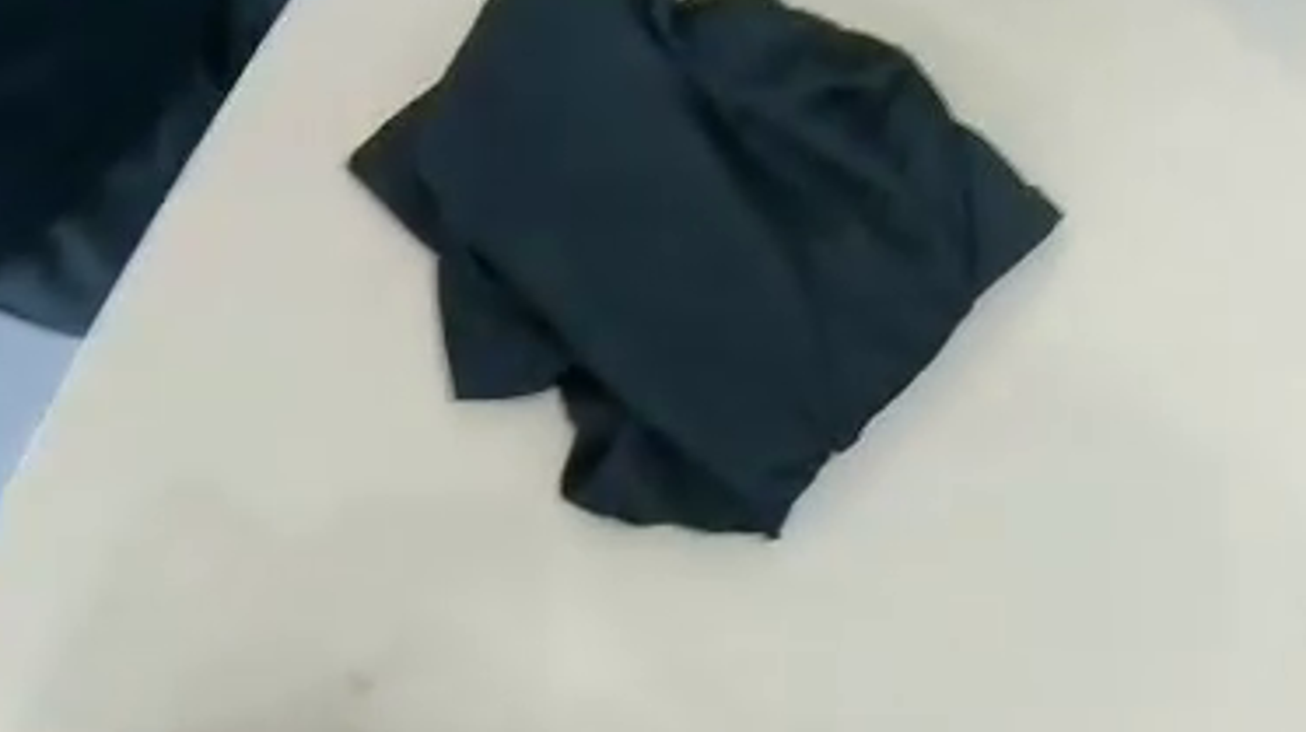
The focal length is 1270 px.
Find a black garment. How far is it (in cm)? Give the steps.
Pixel: (709, 215)
Edge pixels: (471, 35), (880, 407)
Apparent size = √((880 − 471)² + (407 − 35)²) = 553 px
Actual size ≈ 22.6 cm
Distance = focal length × actual size / apparent size = 1270 × 22.6 / 553 = 51.9 cm
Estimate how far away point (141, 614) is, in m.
0.536
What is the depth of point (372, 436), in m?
0.539
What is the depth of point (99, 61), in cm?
62.2
